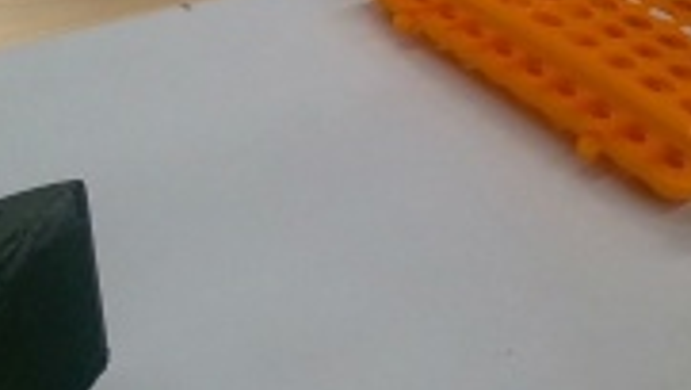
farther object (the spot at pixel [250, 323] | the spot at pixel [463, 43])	the spot at pixel [463, 43]
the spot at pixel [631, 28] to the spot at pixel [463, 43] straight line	8.6 centimeters
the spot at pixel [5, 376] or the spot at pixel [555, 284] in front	the spot at pixel [5, 376]
